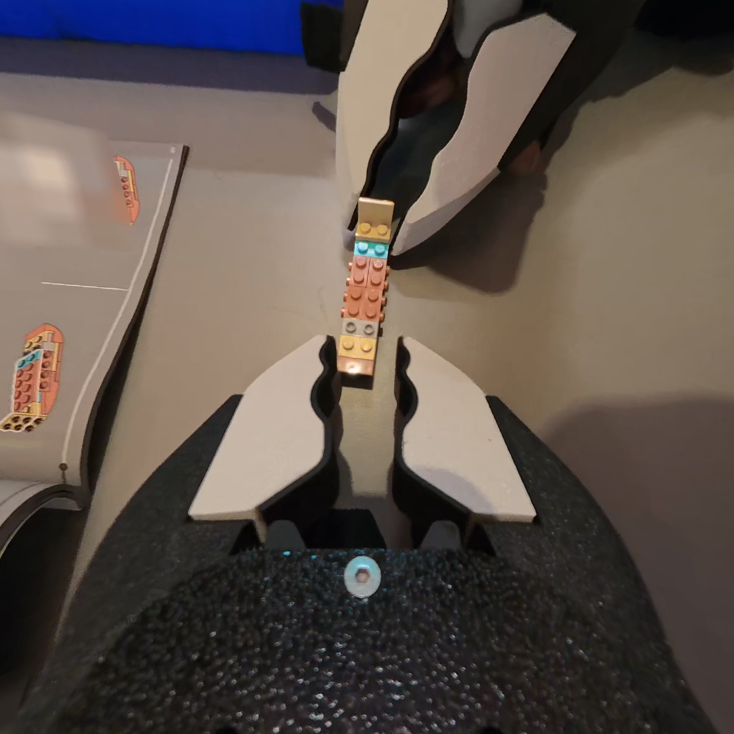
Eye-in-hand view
In camera coordinates, the surface at (x=616, y=143) has a depth of 18.0 cm.
Of the surface at (x=474, y=436) and the surface at (x=483, y=324), nearest the camera position is the surface at (x=474, y=436).
The Euclidean distance from the surface at (x=474, y=436) to the surface at (x=345, y=207) measures 11.9 cm.
The scene depth at the surface at (x=345, y=207) is 14.3 cm.
The surface at (x=426, y=587) appears at a camera distance of 4.8 cm.
